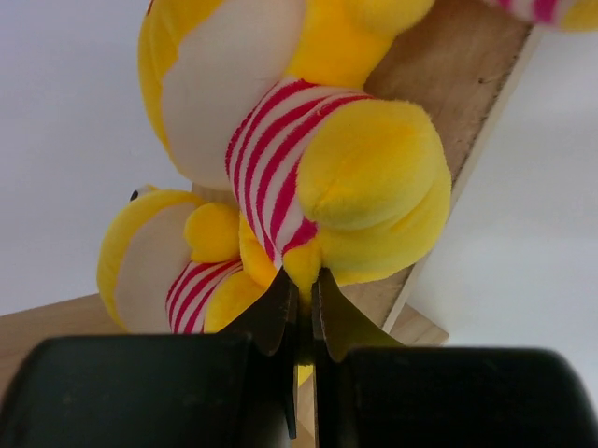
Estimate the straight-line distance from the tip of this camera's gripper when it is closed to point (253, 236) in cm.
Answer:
3.3

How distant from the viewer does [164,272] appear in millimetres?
216

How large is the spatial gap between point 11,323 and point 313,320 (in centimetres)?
26.6

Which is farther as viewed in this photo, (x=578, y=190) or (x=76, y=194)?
(x=76, y=194)

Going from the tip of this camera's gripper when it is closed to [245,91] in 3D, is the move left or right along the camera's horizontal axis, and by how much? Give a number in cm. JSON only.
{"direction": "left", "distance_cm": 2.5}

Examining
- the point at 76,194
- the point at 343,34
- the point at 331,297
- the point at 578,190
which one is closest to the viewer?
the point at 331,297

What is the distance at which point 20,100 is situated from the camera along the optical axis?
403 mm

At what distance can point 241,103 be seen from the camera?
0.497ft

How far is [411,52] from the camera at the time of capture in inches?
6.31

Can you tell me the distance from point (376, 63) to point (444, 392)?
14.0 cm

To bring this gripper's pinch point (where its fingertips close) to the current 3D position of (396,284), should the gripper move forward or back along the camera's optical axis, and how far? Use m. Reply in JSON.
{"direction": "forward", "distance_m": 0.033}

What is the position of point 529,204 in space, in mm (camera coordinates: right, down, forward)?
(200, -18, 322)

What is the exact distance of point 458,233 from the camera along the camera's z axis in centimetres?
36.8

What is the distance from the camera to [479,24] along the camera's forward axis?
141 millimetres

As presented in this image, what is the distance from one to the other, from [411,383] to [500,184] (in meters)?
0.353

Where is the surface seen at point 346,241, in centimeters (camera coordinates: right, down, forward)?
(1.4, 0.5, 11.9)

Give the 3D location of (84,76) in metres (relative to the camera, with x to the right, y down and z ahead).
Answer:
(-0.269, -0.182, 0.442)

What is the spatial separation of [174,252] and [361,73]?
144 mm

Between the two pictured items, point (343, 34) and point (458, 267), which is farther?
point (458, 267)

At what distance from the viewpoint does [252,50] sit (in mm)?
139

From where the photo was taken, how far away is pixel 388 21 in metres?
0.127

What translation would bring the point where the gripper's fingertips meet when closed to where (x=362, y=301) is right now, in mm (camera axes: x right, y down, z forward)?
(30, 22, 47)

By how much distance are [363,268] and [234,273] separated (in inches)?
3.27

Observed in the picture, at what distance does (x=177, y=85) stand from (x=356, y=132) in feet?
0.295

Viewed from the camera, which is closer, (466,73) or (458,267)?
(466,73)

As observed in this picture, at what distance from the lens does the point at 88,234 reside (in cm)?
46.9

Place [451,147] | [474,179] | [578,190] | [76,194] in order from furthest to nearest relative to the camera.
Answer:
[76,194] → [474,179] → [578,190] → [451,147]
